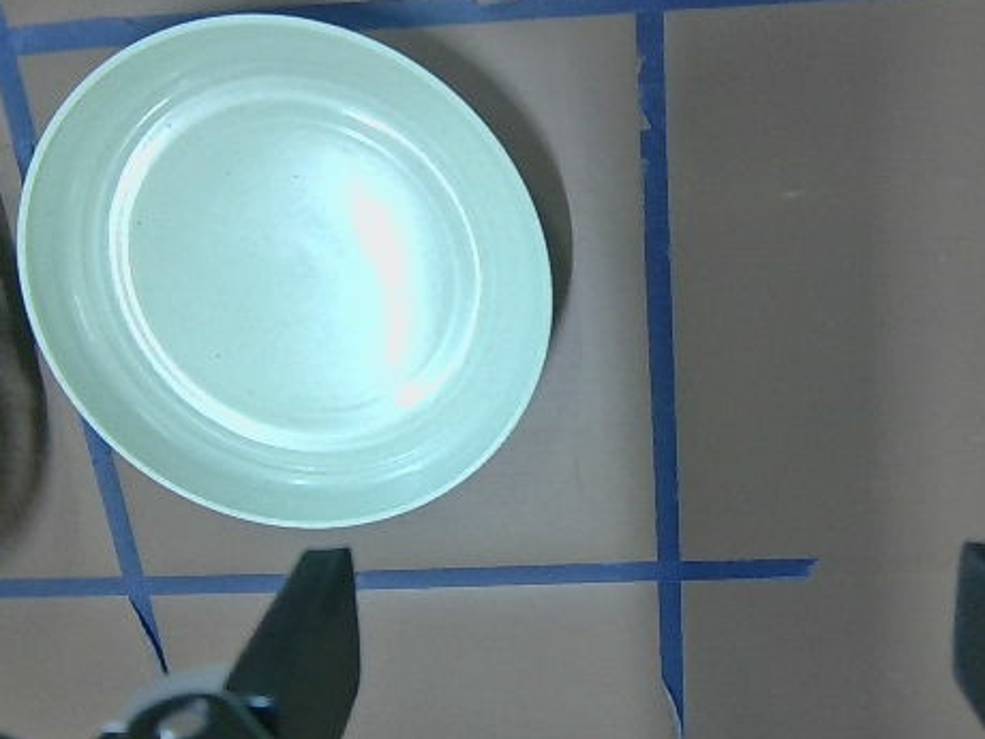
Should the arm shift up or down, in the image from its camera, to be aimed at the plate located at (281, 249)?
up

The plate located at (281, 249), left of the hand or right of it?
left

Give the along-axis distance from the fingertip plane to the plate located at (281, 249). (in centimetres) Leave out the unit.
22.8

